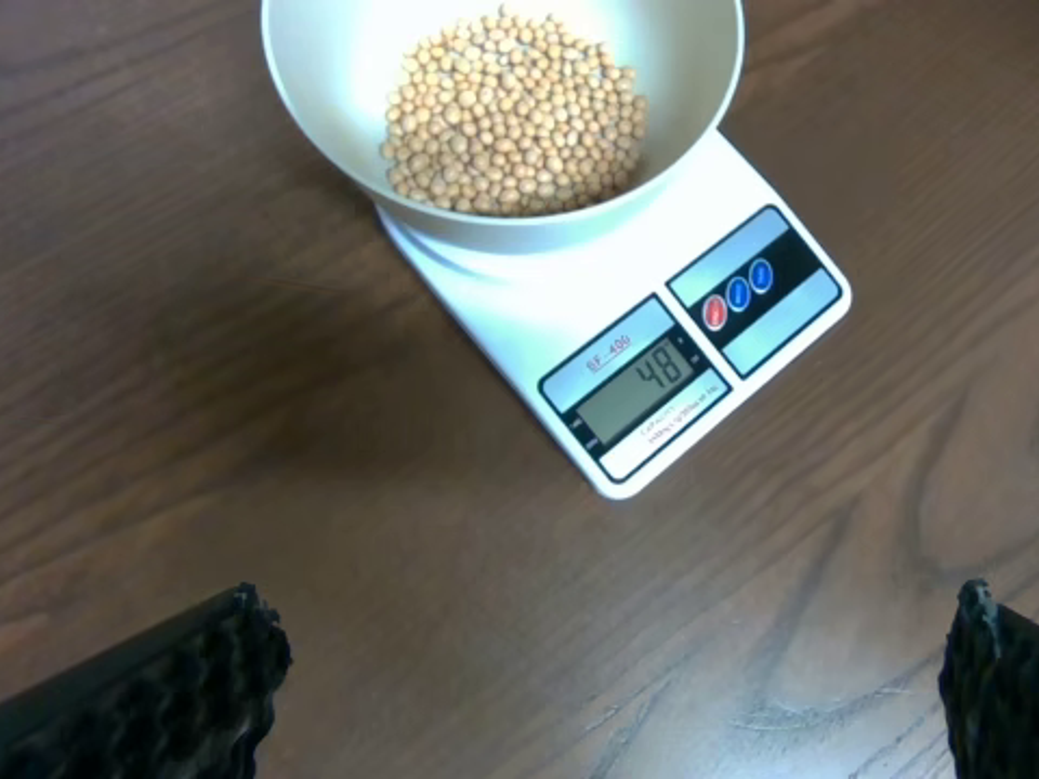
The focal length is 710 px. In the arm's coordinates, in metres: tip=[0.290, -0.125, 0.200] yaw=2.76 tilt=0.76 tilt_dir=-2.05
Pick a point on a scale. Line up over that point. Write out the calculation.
Scale: at (637, 327)
Where the gripper would land: (570, 616)
Error right in the image ≈ 0.025 m
Error up in the image ≈ 0.119 m
Image right, in the arm's axes = (cos(yaw), sin(yaw)) = (cos(2.76), sin(2.76)) = (-0.928, 0.372)
Image up, in the arm's axes = (-sin(yaw), cos(yaw)) = (-0.372, -0.928)
Move = error right × image right + error up × image up = 0.025 × (-0.928, 0.372) + 0.119 × (-0.372, -0.928) = (-0.067, -0.101) m
Target = tip + move = (0.290, -0.125) + (-0.067, -0.101) = (0.223, -0.226) m
Distance to move = √((-0.067)² + (-0.101)²) = 0.121 m
Already lined up (within 0.02 m)? 0.121 ≥ 0.02, so no
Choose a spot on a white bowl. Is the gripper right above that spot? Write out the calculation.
White bowl: at (338, 42)
Where the gripper would land: (570, 616)
Error right in the image ≈ -0.098 m
Error up in the image ≈ 0.211 m
Image right, in the arm's axes = (cos(yaw), sin(yaw)) = (cos(2.76), sin(2.76)) = (-0.928, 0.372)
Image up, in the arm's axes = (-sin(yaw), cos(yaw)) = (-0.372, -0.928)
Move = error right × image right + error up × image up = -0.098 × (-0.928, 0.372) + 0.211 × (-0.372, -0.928) = (0.012, -0.232) m
Target = tip + move = (0.290, -0.125) + (0.012, -0.232) = (0.302, -0.357) m
Distance to move = √(0.012² + (-0.232)²) = 0.232 m
Lined up (within 0.02 m)? 0.232 ≥ 0.02, so no
